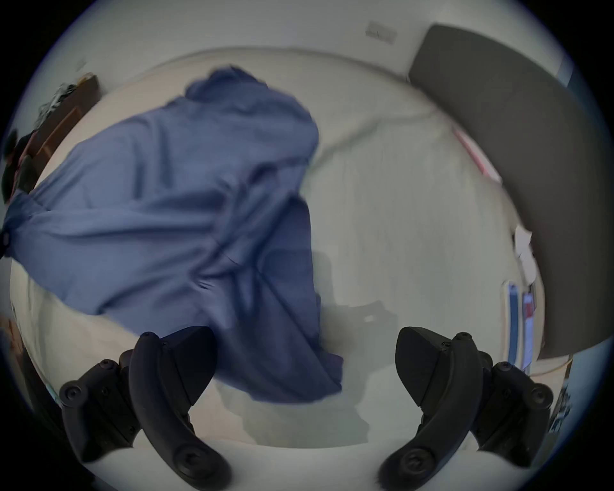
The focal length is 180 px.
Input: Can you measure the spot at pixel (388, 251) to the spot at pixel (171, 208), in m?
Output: 0.206 meters
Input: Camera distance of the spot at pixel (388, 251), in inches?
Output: 6.2 inches
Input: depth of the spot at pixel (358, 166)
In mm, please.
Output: 197 millimeters
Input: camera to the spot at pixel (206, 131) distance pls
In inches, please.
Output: 7.5 inches
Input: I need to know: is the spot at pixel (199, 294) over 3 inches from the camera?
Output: Yes
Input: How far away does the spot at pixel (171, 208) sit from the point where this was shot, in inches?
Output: 5.4 inches
